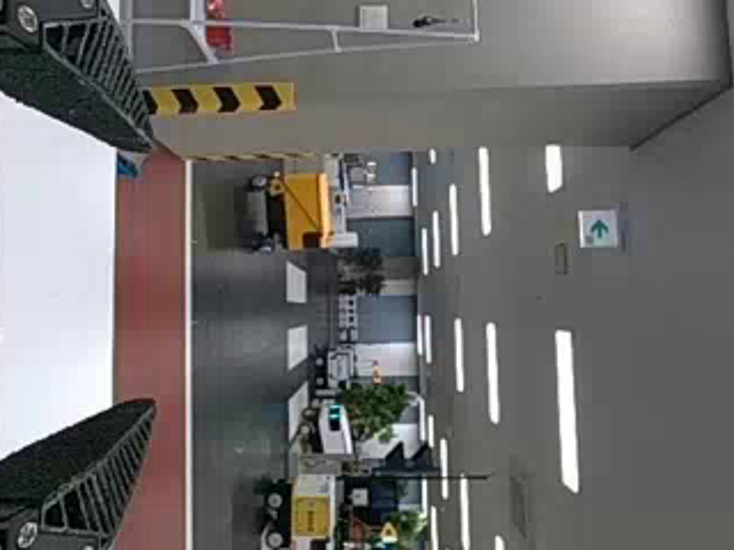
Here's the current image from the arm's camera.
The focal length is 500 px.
the spot at column 469, row 209 camera range (meters):
7.83
distance from the spot at column 553, row 386 to the spot at column 469, row 209 (meters):
3.97
the spot at column 235, row 374 depth value (meters):
4.26
depth at the spot at column 184, row 422 (meters):
3.13
distance between the spot at column 255, row 525 and the spot at column 235, row 374 (meters):
1.61
camera-to-spot at column 232, row 276 distance (meters):
4.24
the spot at column 255, row 525 range from camera (meters):
4.72
